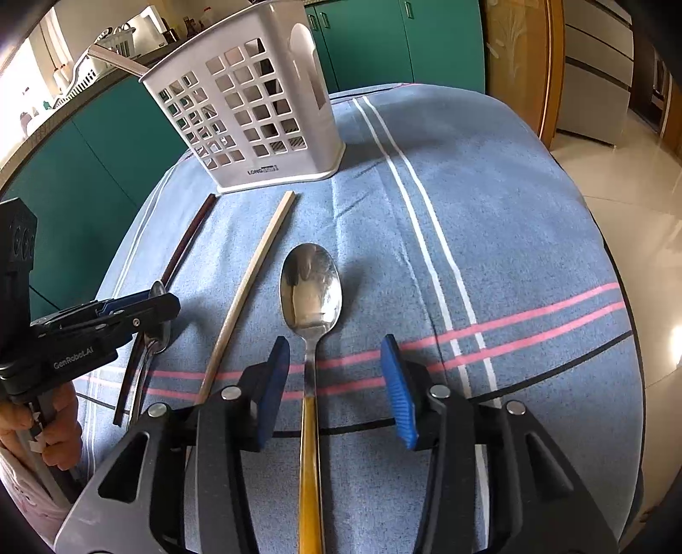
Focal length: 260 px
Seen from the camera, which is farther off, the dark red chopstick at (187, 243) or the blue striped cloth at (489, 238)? the dark red chopstick
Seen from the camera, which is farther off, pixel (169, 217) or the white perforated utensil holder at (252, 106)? pixel (169, 217)
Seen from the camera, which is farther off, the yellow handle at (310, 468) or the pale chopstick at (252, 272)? the pale chopstick
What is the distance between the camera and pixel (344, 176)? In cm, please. roughly 21.1 cm
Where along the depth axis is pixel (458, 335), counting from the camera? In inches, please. roughly 4.8 in
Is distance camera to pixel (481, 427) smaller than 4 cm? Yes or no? no
